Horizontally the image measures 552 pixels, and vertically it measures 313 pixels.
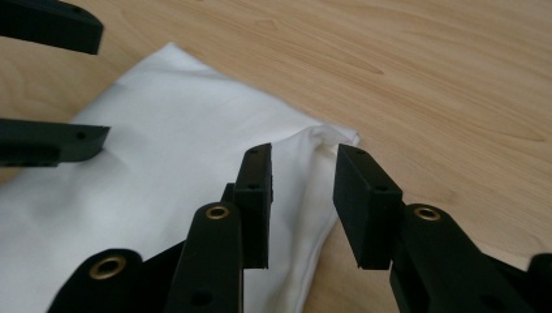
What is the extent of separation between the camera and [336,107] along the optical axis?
0.605 feet

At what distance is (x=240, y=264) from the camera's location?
0.06 meters

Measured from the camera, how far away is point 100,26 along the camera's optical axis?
14.4 centimetres

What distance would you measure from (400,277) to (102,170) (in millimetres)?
148

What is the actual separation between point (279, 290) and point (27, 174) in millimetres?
149

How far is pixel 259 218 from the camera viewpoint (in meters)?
0.07

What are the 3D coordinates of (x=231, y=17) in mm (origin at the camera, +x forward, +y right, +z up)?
(241, -38, 118)

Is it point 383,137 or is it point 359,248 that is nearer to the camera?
point 359,248

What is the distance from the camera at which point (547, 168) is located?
152 mm

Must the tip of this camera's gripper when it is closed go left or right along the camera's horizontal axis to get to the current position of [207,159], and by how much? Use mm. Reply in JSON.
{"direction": "left", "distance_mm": 46}

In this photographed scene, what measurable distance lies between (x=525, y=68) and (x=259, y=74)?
6.99 inches

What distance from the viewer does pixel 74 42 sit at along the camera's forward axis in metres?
0.15

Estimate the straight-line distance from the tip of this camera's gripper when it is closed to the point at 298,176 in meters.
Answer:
0.03

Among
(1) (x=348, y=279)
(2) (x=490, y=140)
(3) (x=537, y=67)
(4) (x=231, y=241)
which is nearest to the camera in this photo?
(4) (x=231, y=241)

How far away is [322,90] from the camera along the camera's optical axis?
0.632ft

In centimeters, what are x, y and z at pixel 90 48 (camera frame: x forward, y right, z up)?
(15.3, -10.1, 5.8)

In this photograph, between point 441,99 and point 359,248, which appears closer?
point 359,248

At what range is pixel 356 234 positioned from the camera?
0.269 feet

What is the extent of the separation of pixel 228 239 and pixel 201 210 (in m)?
0.01

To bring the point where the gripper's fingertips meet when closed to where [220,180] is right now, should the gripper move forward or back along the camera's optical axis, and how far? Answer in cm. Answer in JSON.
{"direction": "forward", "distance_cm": 3.4}

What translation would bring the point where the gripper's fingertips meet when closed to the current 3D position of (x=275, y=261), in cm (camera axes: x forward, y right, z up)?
(0.8, -0.9, -3.8)

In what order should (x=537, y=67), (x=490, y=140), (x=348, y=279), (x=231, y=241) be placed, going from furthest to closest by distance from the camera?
(x=537, y=67)
(x=490, y=140)
(x=348, y=279)
(x=231, y=241)

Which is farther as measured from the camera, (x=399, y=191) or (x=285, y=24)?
(x=285, y=24)

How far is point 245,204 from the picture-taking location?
74 millimetres

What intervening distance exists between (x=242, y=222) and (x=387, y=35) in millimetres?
198

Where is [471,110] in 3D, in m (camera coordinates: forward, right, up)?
(0.174, 0.122, 0.028)

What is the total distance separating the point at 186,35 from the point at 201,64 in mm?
55
